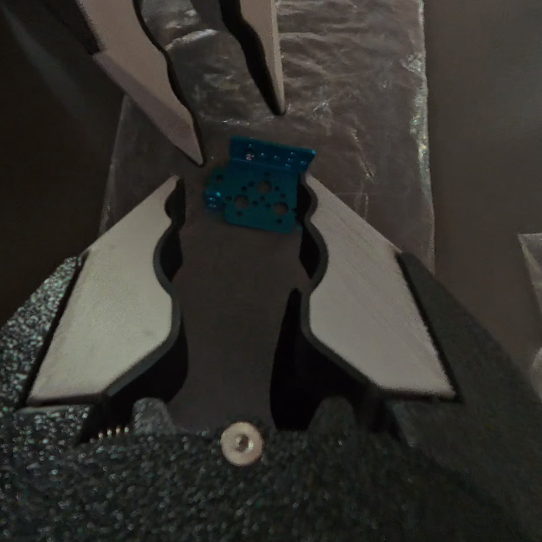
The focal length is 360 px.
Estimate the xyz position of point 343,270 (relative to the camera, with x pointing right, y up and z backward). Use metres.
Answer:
(0.017, 0.001, -0.090)

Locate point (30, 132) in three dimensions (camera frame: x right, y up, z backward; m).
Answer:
(-0.130, 0.075, -0.175)

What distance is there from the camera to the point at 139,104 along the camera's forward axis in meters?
0.137

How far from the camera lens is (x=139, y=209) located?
10.7 centimetres

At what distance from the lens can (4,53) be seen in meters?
0.176

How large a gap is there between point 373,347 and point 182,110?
0.399 feet

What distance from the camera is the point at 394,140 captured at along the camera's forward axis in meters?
0.203

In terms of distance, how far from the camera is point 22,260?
0.169 m

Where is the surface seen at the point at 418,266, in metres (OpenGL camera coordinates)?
(0.036, 0.002, -0.092)

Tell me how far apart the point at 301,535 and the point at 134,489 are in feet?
0.071

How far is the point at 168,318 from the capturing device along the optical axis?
7.7cm

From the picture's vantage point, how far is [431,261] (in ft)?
0.650

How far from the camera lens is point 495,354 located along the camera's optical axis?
0.245 ft

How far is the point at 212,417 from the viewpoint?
0.574 feet
